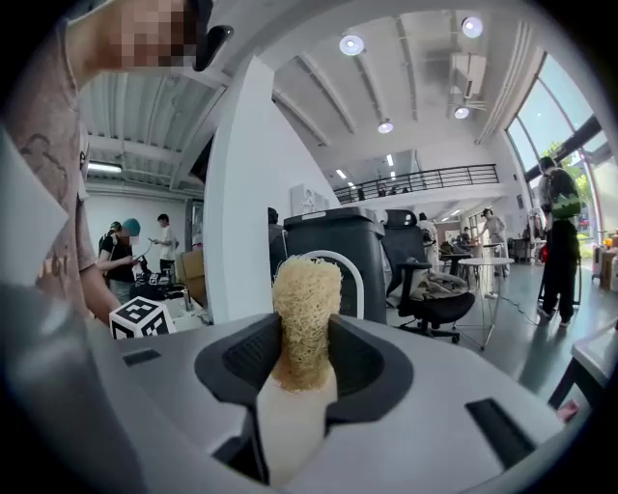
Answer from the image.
> From this vantage point, how far off is the straw-coloured loofah scrubber at 306,309, in centimeters?
9.6
> Estimate how far from the lens point 407,189 is. (Unit: centimeters)
481.5
> Can you tell if point 241,292 is more than 70 centimetres away from the camera? Write 1 for yes and 0 for no.
0
> How far is point 416,265 to point 216,145, in centimeters?
127.8
> So how far away from us is point 416,265 in this picture, in centimeters?
68.9
> how much farther is point 417,134 compared to point 216,145
(Unit: centimeters)
315.0
> How far off is point 405,240 from whoever took this picture, in centimeters?
111.9
